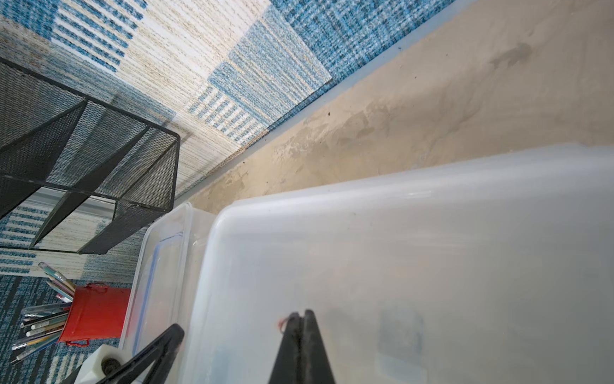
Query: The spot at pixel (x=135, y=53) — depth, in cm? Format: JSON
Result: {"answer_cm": 30.1}
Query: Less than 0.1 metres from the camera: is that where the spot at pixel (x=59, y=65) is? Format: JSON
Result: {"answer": false}
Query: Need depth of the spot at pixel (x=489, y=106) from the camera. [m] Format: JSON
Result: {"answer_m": 0.192}
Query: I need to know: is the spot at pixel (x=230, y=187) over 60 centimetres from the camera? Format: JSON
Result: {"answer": false}
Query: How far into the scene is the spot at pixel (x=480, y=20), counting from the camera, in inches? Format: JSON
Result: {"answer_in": 8.5}
